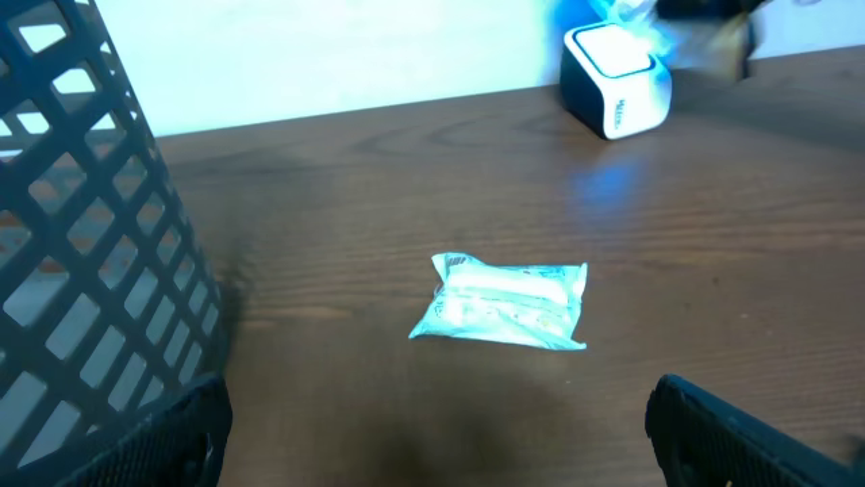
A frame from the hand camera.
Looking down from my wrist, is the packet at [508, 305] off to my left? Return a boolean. False
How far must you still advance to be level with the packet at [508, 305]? 19.6 cm
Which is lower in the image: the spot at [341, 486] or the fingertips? The spot at [341, 486]
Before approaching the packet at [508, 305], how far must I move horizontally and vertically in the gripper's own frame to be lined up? Right: 5.2 cm, down: 10.8 cm
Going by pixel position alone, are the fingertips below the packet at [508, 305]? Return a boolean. True
